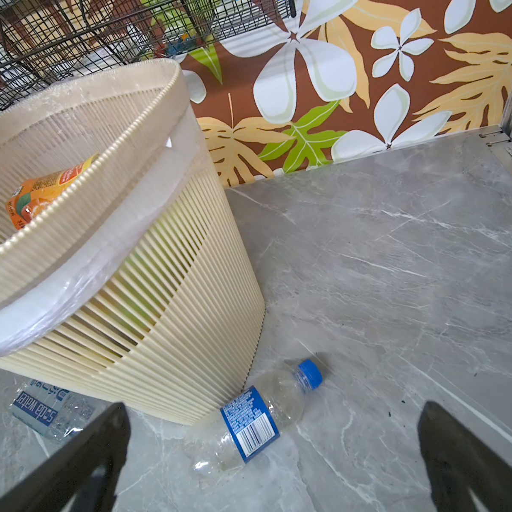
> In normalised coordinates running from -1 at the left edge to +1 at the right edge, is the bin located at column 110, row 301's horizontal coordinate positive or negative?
negative
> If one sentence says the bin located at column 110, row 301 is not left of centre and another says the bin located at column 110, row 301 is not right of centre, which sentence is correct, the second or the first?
the second
